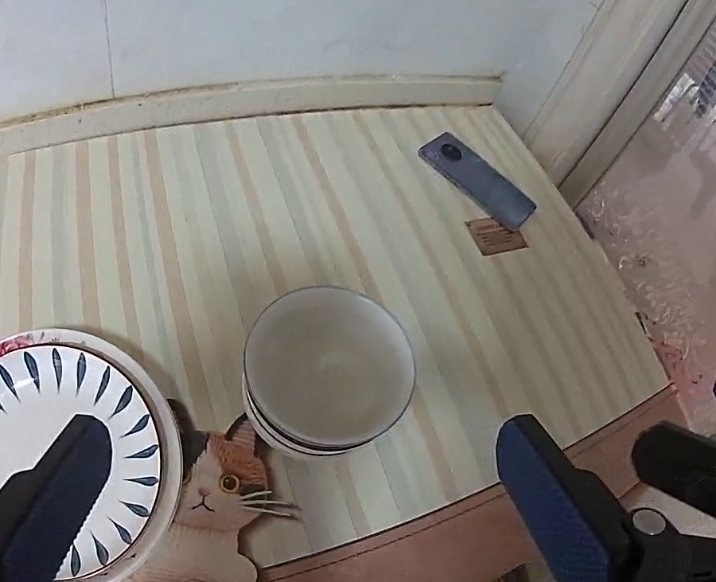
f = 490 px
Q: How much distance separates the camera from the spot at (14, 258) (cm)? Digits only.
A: 37.6
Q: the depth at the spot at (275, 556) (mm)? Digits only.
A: 323
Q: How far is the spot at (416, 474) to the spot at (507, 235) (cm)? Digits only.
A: 30.4
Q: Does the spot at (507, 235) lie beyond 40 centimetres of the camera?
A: yep
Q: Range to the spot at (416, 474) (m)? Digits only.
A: 0.386
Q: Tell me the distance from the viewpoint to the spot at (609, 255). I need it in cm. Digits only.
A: 68.8
